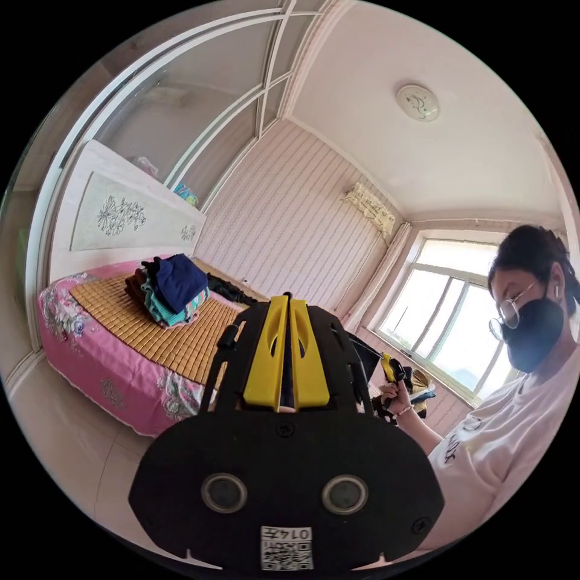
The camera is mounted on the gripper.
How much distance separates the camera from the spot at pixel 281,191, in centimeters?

205.4 centimeters, roughly.

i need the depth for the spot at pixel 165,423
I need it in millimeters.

Its depth is about 346 millimeters.

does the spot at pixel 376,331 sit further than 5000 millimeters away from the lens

No.

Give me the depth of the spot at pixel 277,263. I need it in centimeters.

Approximately 232.2 centimeters.

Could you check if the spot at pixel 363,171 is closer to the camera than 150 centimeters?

No.

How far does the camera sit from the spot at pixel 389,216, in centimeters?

About 234.2 centimeters.

